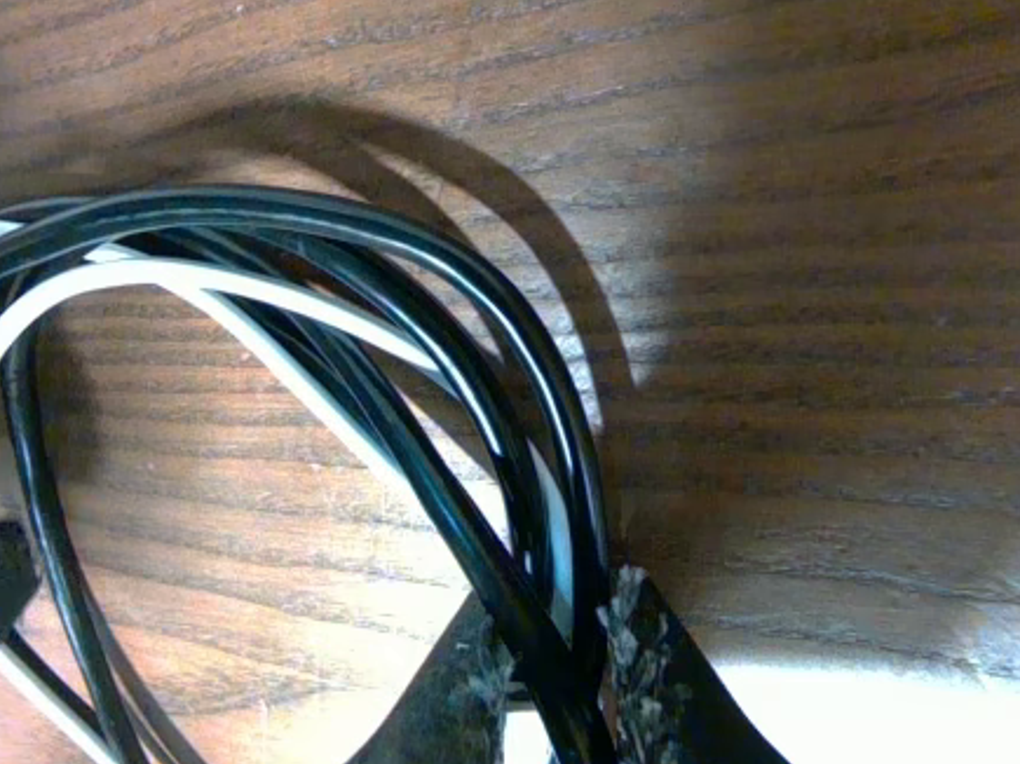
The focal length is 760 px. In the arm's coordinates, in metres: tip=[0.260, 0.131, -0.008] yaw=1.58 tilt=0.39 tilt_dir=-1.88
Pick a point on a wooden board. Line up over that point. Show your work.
Wooden board: at (880, 205)
Going straight down, the gripper lands at: (547, 667)
Offset right in the picture ~ 0.031 m
Offset up in the picture ~ 0.057 m
Picture right, in the arm's axes = (cos(yaw), sin(yaw)) = (cos(1.58), sin(1.58)) = (-0.009, 1.000)
Picture up, in the arm's axes = (-sin(yaw), cos(yaw)) = (-1.000, -0.009)
Move = offset right * picture right + offset up * picture up = 0.031 * (-0.009, 1.000) + 0.057 * (-1.000, -0.009) = (-0.057, 0.030) m
Target = tip + move = (0.260, 0.131) + (-0.057, 0.030) = (0.203, 0.161) m
Distance to move = sqrt((-0.057)**2 + 0.030**2) = 0.064 m
Lined up before moving (within 0.02 m)? 0.064 >= 0.02, so no
